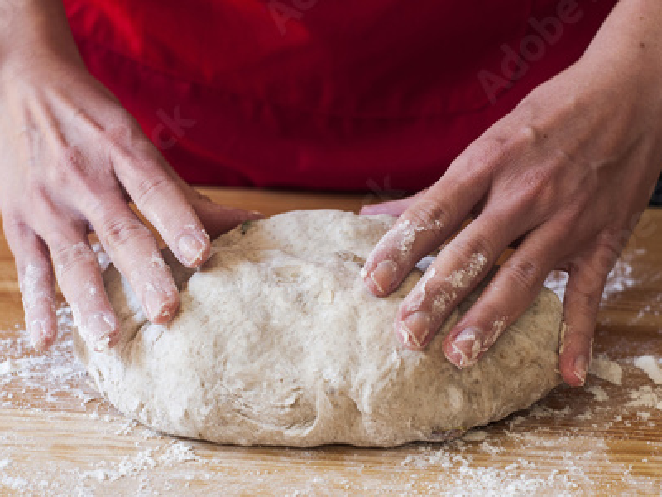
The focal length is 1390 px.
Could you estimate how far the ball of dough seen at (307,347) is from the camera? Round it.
31 inches
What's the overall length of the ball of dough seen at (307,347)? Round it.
11 inches
